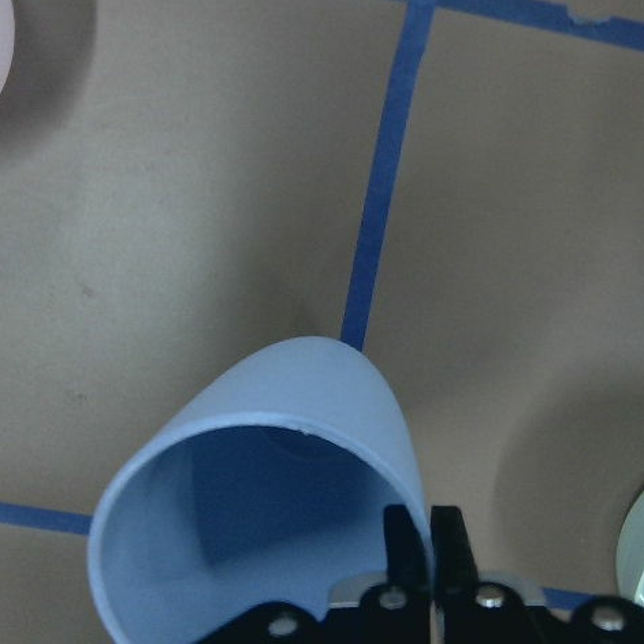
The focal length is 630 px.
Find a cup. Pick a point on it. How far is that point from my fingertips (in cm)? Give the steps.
Where the fingertips would meet: at (421, 545), depth ~ 16.0 cm
Cup: at (252, 503), depth ~ 21.2 cm
Forward = object depth - fingertip depth = 21.2 - 16.0 = 5.2 cm
Right of the fingertips ~ -5.3 cm
Down from the fingertips ~ 0.5 cm
Distance = sqrt(forward**2 + right**2 + down**2) = sqrt(5.2**2 + (-5.3)**2 + 0.5**2) = 7.4 cm
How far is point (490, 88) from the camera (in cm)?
24.0
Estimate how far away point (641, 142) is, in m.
0.244
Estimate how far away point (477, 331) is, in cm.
25.9
